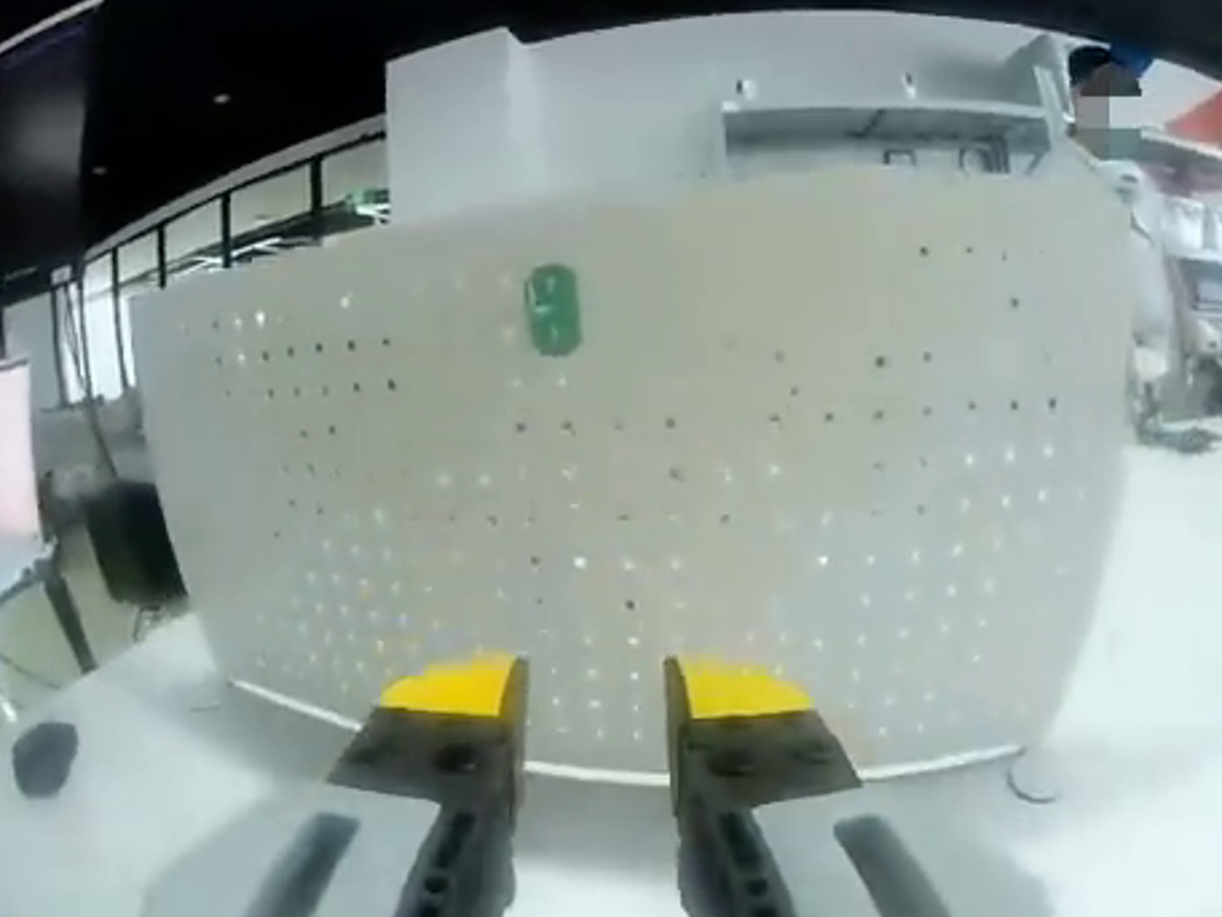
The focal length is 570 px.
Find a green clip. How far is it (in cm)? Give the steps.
Location: (548, 293)
Opposite edges: (547, 265), (557, 356)
Span in pixels = √((557 - 547)² + (356 - 265)²) = 92 px
Real span ≈ 4.6 cm
Distance = focal length × real span / span in pixels = 570 × 4.6 / 92 = 28.5 cm
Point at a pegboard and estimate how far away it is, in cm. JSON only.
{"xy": [824, 454], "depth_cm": 26.1}
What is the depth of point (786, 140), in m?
2.33
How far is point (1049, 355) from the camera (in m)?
0.22
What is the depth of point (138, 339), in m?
0.38
